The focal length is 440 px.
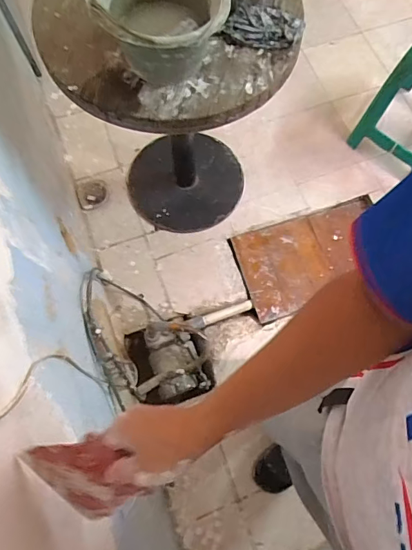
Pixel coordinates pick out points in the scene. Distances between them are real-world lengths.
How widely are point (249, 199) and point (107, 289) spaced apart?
1.952 ft

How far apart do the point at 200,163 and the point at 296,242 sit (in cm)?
46.1

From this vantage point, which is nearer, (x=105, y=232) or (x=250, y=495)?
(x=250, y=495)

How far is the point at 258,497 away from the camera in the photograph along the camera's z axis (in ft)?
4.237

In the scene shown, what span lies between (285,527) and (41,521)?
964mm

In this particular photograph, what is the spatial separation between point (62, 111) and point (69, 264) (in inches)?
35.74

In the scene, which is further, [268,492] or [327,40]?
[327,40]

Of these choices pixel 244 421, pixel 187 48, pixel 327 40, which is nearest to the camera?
pixel 244 421

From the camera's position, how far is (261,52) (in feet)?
3.004

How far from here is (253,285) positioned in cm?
151.5

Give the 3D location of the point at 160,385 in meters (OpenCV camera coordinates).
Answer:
(-0.136, 0.339, 1.401)

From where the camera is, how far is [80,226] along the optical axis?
1.497 metres

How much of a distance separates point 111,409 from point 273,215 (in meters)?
0.911

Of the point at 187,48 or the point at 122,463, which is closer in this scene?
the point at 122,463

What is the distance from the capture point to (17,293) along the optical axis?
688 millimetres

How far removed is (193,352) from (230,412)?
0.992m

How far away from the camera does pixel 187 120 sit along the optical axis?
2.859 ft

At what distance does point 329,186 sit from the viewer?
5.292ft

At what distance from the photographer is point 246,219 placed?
5.184 feet

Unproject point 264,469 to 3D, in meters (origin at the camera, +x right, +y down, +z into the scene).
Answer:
(0.168, 0.543, 1.262)

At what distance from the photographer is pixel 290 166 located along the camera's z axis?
165.7cm

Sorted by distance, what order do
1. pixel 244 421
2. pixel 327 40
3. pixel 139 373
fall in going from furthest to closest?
pixel 327 40 > pixel 139 373 > pixel 244 421

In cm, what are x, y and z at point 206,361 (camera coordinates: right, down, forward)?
(0.4, 27.3, 142.3)
